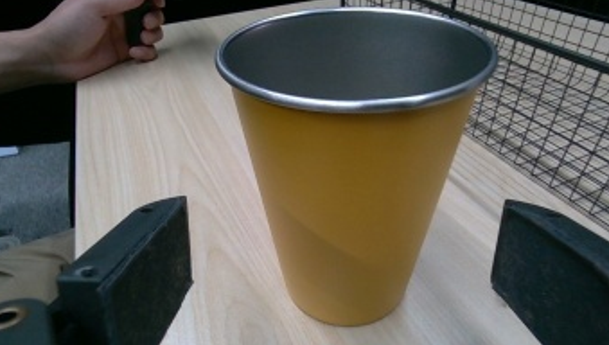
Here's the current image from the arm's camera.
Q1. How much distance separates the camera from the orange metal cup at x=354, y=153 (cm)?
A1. 10.3 centimetres

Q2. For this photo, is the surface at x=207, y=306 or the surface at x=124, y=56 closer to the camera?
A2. The surface at x=207, y=306

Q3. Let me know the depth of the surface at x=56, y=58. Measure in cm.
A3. 37.4 centimetres

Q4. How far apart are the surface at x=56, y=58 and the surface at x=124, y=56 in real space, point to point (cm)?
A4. 7.1 centimetres

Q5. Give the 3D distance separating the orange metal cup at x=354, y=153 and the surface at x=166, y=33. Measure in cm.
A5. 48.9 centimetres

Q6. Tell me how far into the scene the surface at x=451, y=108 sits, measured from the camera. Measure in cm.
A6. 10.1 centimetres

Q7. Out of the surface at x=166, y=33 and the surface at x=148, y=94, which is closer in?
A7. The surface at x=148, y=94

